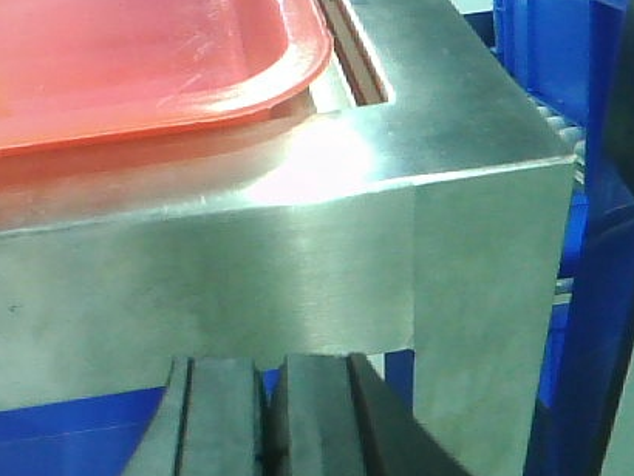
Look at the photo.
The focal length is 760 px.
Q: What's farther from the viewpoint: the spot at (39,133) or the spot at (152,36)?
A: the spot at (152,36)
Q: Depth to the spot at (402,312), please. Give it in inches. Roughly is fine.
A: 8 in
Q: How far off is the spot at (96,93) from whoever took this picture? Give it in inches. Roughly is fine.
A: 11 in
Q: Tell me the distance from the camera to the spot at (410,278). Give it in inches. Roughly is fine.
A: 8 in
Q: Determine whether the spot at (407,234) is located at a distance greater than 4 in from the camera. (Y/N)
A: Y
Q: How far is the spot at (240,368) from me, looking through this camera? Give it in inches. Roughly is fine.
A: 4 in
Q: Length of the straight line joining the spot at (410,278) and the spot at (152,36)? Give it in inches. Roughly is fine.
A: 7 in
